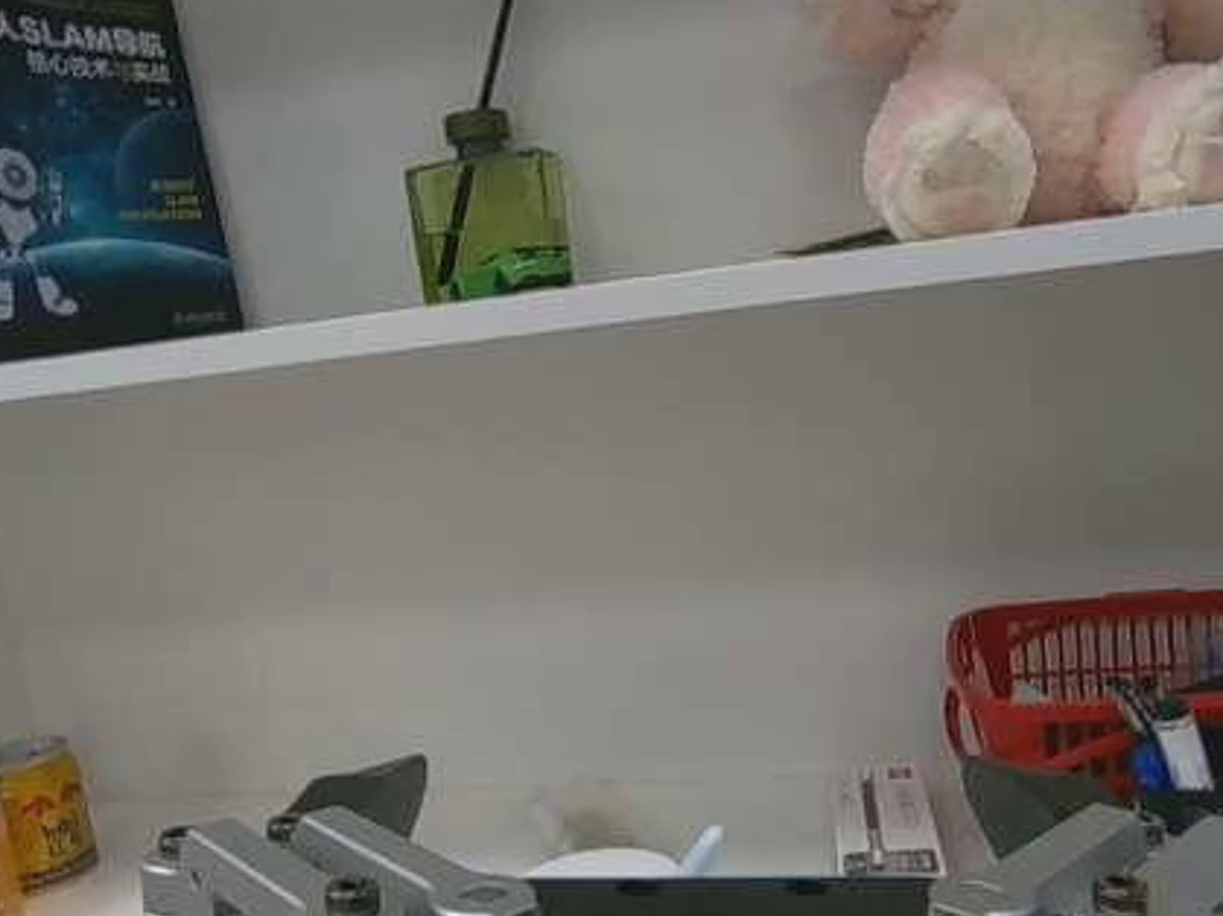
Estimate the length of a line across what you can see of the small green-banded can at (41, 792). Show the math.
Physical span ≈ 9.5 cm
Opposite edges: (28, 739), (64, 878)
Span in pixels = sqrt((64 - 28)^2 + (878 - 739)^2) = 144 px
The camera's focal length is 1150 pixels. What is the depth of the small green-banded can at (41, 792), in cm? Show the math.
Distance from the camera = focal length * physical span / span in pixels = 1150 * 9.5 / 144 = 75.9 cm
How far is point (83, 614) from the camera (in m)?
0.87
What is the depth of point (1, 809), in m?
0.73
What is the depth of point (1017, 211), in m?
0.51
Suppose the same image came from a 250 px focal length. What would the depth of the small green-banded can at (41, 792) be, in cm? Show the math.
Distance from the camera = focal length * physical span / span in pixels = 250 * 9.5 / 144 = 16.5 cm
